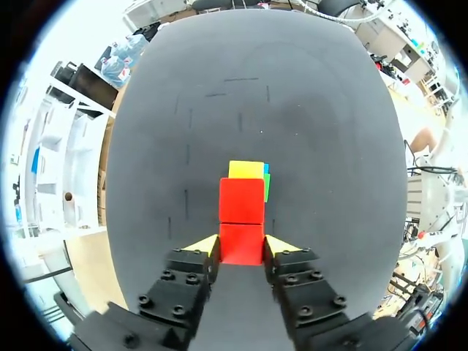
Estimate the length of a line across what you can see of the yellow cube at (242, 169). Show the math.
Actual size ~ 3.0 cm
Opposite edges: (229, 169), (263, 169)
Size in the image = 263 - 229 = 34 px
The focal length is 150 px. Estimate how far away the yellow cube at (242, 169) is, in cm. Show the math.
Depth = focal length * actual size / size in the image = 150 * 3.0 / 34 = 13.2 cm
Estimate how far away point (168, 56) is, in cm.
25.9
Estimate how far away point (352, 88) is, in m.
0.218
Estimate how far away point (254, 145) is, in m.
0.224
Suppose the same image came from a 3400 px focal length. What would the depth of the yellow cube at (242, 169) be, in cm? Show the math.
Depth = focal length * actual size / size in the image = 3400 * 3.0 / 34 = 300.0 cm
